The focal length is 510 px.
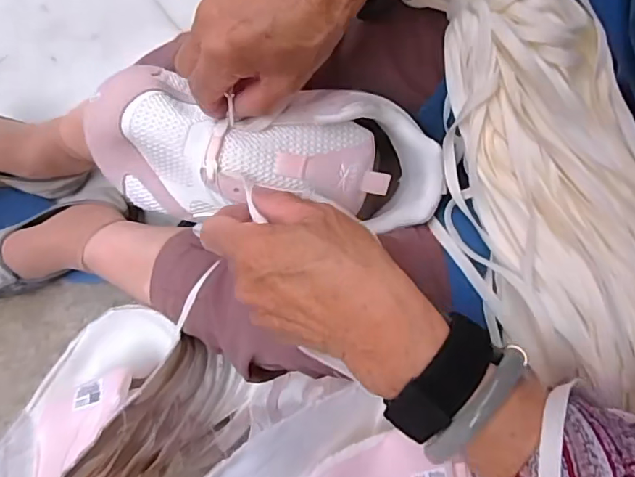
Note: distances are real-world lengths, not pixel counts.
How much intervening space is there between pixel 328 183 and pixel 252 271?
11.3 cm

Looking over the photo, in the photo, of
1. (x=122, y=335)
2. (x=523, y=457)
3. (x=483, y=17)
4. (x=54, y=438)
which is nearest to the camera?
(x=523, y=457)

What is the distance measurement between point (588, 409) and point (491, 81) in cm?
18.6

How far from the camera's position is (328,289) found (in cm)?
25.4

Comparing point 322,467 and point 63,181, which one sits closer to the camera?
point 322,467

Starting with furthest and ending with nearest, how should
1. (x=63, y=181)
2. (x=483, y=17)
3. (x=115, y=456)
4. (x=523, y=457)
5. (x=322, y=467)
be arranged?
1. (x=63, y=181)
2. (x=115, y=456)
3. (x=322, y=467)
4. (x=483, y=17)
5. (x=523, y=457)

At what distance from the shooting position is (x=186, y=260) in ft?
1.489

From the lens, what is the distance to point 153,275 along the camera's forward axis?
0.492 meters

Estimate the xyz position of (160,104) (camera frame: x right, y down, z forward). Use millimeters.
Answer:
(-105, -92, 335)

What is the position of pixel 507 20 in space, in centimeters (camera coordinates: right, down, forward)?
(11.7, -13.5, 29.6)

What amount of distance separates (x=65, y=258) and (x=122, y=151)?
311 millimetres

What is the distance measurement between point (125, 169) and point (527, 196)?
0.883 ft

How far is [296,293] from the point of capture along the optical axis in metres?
0.261

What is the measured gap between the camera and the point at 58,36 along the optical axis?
2.350 ft

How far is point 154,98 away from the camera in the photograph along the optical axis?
1.100 ft

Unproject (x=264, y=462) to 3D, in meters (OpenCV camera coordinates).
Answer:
(-0.031, 0.126, 0.323)

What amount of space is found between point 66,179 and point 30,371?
0.840ft

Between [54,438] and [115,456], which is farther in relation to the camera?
[54,438]

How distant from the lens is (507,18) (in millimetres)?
295

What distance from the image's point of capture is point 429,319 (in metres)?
0.243

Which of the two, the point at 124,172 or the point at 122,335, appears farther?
the point at 122,335

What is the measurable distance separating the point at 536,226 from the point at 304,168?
15.2 centimetres

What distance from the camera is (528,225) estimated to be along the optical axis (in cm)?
31.7
